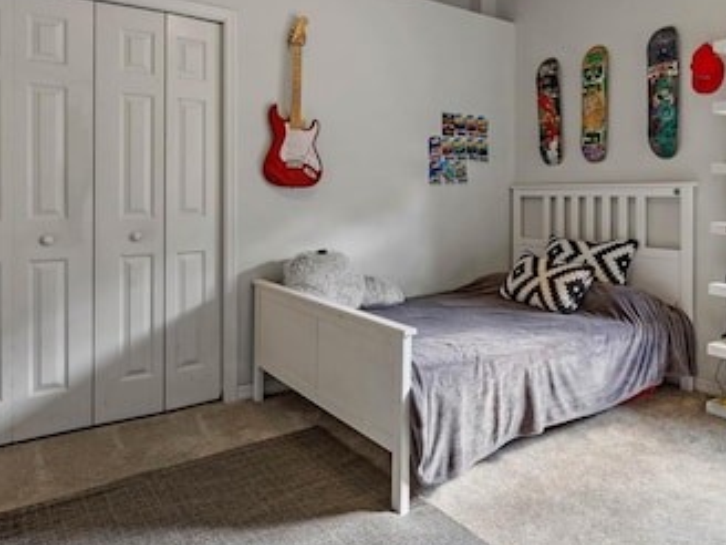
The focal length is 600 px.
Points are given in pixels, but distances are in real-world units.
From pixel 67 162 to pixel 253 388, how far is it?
142 cm

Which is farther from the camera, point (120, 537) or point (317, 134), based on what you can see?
point (317, 134)

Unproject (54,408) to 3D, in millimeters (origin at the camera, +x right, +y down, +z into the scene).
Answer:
(-1312, 567, 3011)

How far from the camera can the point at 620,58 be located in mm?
3322

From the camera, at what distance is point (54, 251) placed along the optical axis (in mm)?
2924

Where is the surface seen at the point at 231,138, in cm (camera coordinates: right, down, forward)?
(-65, -70, 319)

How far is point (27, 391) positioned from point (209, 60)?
1703mm

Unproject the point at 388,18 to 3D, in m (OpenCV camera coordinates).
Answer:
(0.17, -1.57, 3.58)

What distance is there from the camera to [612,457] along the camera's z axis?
2.46 m

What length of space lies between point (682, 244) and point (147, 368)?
110 inches

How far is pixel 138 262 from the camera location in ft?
10.2

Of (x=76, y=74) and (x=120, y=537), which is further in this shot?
(x=76, y=74)

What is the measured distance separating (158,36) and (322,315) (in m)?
1.59

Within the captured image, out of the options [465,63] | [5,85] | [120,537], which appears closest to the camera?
[120,537]

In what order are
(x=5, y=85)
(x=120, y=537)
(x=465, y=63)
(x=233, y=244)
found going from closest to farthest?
1. (x=120, y=537)
2. (x=5, y=85)
3. (x=233, y=244)
4. (x=465, y=63)

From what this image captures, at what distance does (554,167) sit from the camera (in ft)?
12.7

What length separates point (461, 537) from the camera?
1.99 meters

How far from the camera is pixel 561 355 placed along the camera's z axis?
2601mm

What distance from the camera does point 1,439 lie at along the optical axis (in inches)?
115

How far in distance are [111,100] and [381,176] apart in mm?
1479

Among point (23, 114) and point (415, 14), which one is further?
point (415, 14)

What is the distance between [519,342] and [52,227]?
2108mm

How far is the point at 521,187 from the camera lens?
13.5 ft
